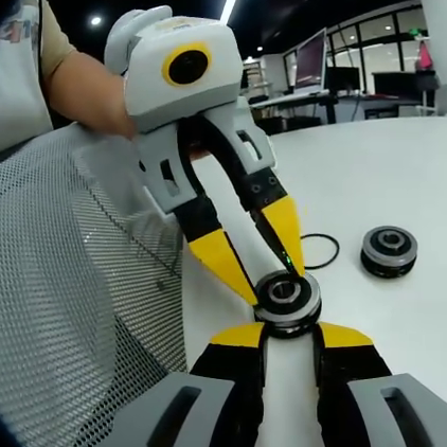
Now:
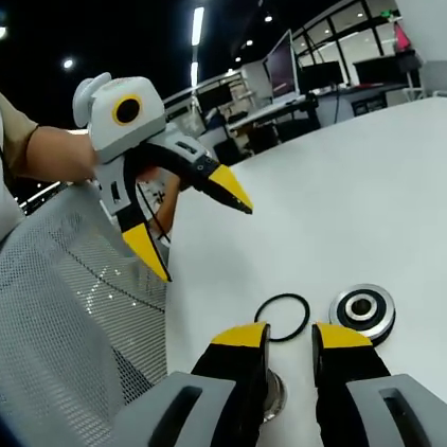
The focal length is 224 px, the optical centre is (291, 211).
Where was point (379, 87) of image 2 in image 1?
[394, 100]
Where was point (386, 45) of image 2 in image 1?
[408, 61]
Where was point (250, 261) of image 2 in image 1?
hidden
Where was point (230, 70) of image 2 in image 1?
[250, 58]
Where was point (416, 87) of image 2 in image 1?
[430, 106]
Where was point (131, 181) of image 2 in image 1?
moved
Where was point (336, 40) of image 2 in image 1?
[360, 48]
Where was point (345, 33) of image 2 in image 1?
[370, 43]
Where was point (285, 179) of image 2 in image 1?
[306, 157]
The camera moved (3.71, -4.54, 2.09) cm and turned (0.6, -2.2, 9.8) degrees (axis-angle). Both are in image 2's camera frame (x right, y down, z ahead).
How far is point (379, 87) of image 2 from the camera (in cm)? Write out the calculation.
In image 1: (394, 100)
Lens distortion: too large to triangulate
Depth ≈ 170.3 cm
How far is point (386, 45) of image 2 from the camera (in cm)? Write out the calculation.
In image 1: (408, 61)
Lens distortion: too large to triangulate
Depth ≈ 220.1 cm
